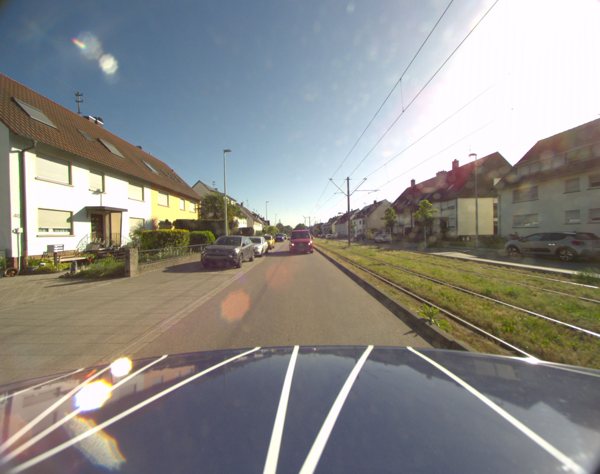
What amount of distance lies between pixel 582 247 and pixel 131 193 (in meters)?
26.7

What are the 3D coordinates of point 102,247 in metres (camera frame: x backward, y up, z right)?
(-13.60, -0.68, -12.46)

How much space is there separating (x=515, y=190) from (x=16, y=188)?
123ft

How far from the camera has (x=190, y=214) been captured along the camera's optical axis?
81.0 ft

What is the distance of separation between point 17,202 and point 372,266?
16.2 meters

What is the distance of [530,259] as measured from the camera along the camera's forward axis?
13.2 metres

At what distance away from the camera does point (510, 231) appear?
78.2 feet

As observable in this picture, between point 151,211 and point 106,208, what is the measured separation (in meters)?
5.73

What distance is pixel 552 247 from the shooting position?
11.4 meters

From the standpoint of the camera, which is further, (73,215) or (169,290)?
(73,215)

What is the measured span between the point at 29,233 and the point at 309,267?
1298cm

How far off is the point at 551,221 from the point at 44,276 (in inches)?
1392

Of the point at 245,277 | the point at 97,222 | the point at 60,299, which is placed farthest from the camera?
the point at 97,222

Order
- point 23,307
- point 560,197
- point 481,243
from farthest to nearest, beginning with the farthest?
point 481,243
point 560,197
point 23,307

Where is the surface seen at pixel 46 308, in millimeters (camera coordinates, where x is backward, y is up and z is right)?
(-5096, -1678, -6006)

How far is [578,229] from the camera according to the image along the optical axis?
1814 centimetres

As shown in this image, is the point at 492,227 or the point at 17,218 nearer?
the point at 17,218

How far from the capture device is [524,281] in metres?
7.20

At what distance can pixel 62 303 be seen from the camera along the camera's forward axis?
17.9 ft

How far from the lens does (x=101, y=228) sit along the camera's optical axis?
13585mm

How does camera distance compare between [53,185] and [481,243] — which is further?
[481,243]

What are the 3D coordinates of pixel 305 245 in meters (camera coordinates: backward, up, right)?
(-17.80, -0.72, 0.40)

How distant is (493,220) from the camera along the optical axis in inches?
1228
